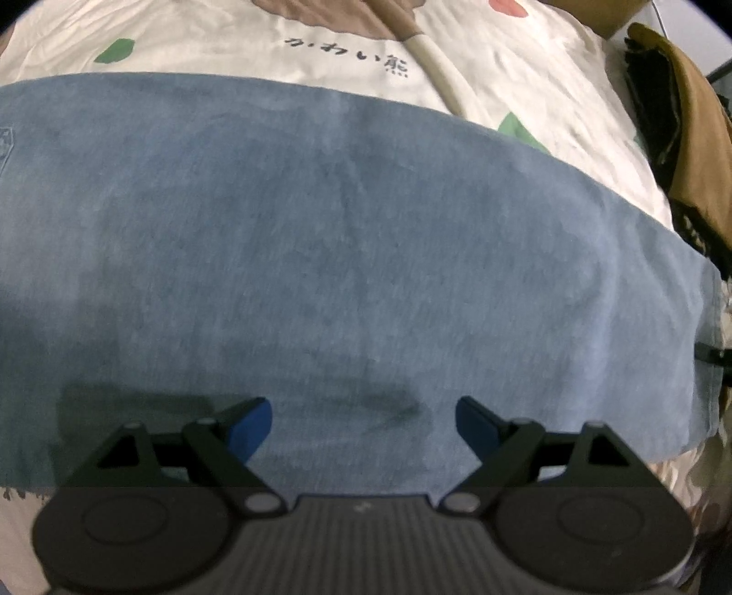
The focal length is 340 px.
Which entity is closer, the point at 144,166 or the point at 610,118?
the point at 144,166

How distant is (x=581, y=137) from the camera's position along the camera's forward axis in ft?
0.75

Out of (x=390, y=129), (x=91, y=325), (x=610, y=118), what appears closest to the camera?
(x=91, y=325)

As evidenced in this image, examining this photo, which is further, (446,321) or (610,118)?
(610,118)

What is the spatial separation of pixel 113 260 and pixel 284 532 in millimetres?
169

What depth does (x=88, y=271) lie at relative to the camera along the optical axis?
0.461 feet

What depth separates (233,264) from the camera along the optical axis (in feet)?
0.51

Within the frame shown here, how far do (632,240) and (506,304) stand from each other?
0.522ft

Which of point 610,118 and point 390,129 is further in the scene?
point 610,118

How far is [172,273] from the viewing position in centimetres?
15.0

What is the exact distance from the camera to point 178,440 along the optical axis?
81mm

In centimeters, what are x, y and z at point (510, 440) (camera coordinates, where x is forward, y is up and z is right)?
(8.2, -3.2, 3.9)

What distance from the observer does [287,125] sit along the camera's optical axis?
17.2cm

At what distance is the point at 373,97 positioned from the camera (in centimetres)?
18.6

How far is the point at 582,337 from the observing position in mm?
189

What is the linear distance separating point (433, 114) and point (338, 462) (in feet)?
0.70

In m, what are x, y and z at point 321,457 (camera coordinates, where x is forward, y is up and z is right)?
(0.154, -0.066, -0.021)

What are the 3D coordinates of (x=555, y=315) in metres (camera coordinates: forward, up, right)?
(0.186, 0.004, 0.117)

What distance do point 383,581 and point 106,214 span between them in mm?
210

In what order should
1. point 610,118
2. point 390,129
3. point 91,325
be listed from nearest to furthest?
point 91,325, point 390,129, point 610,118

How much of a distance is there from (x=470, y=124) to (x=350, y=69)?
94 mm

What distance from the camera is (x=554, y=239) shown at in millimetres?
193

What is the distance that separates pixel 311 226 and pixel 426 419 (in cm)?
11.4
